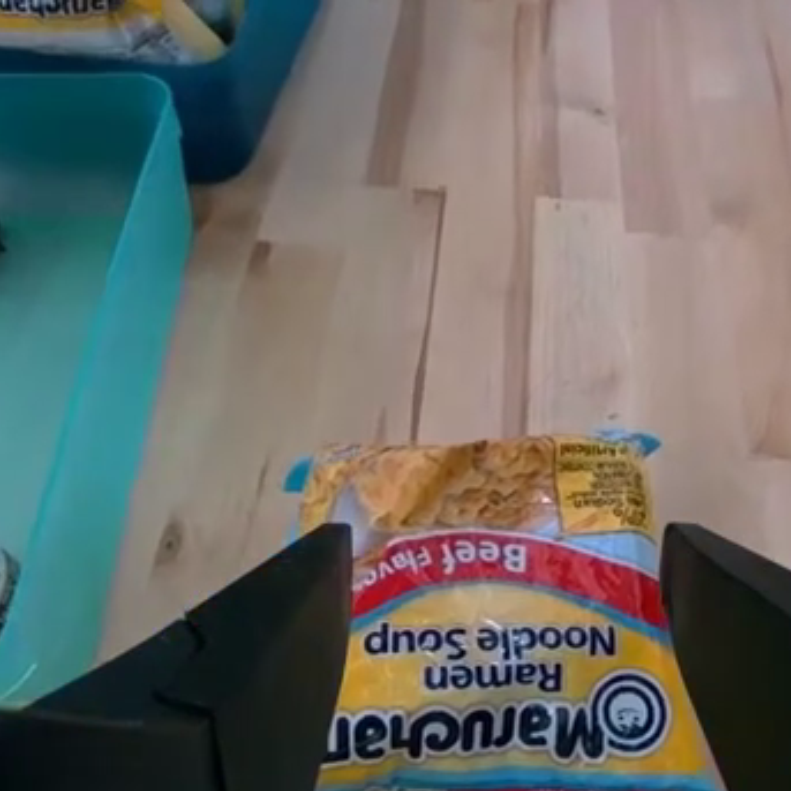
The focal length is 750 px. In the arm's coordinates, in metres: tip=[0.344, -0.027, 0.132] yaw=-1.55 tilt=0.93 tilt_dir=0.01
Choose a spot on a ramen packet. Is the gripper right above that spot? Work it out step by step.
Ramen packet: pixel (513, 706)
Going straight down, the gripper lands at: (477, 713)
Offset right in the picture ≈ 0.010 m
Offset up in the picture ≈ 0.003 m
Picture right, in the arm's axes = (cos(yaw), sin(yaw)) = (cos(-1.55), sin(-1.55)) = (0.021, -1.000)
Picture up, in the arm's axes = (-sin(yaw), cos(yaw)) = (1.000, 0.021)
Move = offset right × picture right + offset up × picture up = 0.010 × (0.021, -1.000) + 0.003 × (1.000, 0.021) = (0.003, -0.010) m
Goal = tip + move = (0.344, -0.027) + (0.003, -0.010) = (0.347, -0.037) m
Length of the move = √(0.003² + (-0.010)²) = 0.010 m
Lined up (within 0.02 m)? 0.010 < 0.02, so yes
